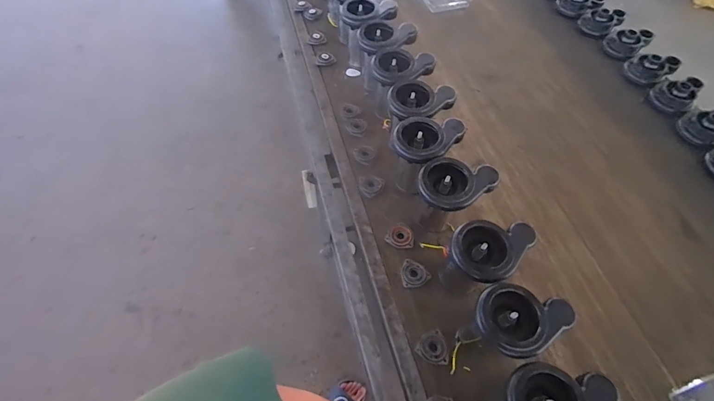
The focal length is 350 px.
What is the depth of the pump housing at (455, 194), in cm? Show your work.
Opposite edges: (420, 226), (494, 168)
Physical size ≈ 21.7 cm
Size in pixels = √((494 - 420)² + (226 - 168)²) = 94 px
Depth = focal length · physical size / size in pixels = 350 · 21.7 / 94 = 80.8 cm
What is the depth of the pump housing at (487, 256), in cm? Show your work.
Opposite edges: (438, 272), (535, 242)
Physical size ≈ 21.4 cm
Size in pixels = √((535 - 438)² + (272 - 242)²) = 102 px
Depth = focal length · physical size / size in pixels = 350 · 21.4 / 102 = 73.4 cm
